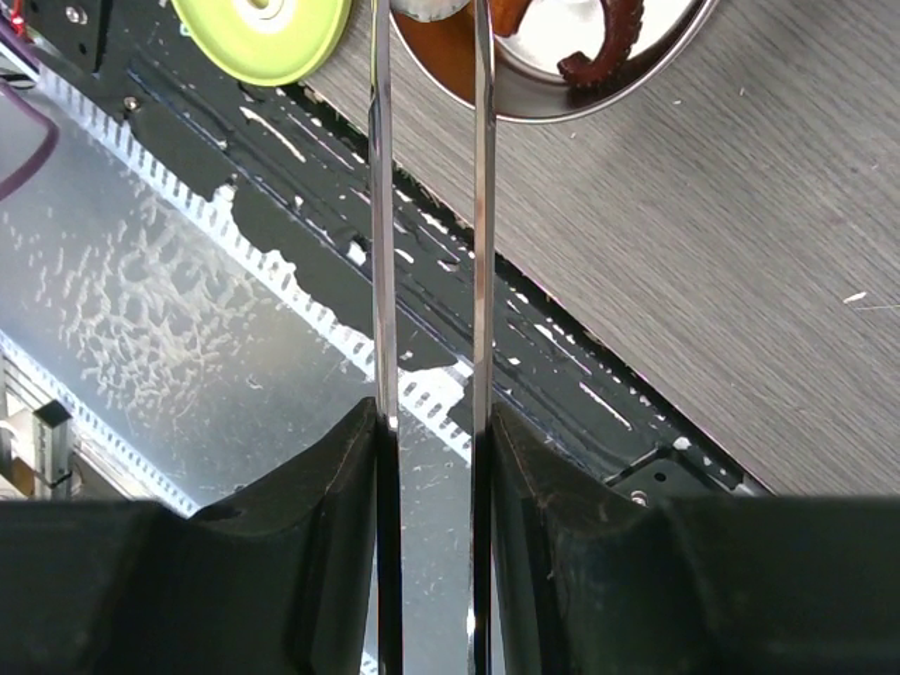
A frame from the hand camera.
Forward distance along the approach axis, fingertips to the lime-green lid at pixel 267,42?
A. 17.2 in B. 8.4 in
B. 8.4 in
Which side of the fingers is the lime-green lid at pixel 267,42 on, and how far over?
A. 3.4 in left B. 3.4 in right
A. 3.4 in left
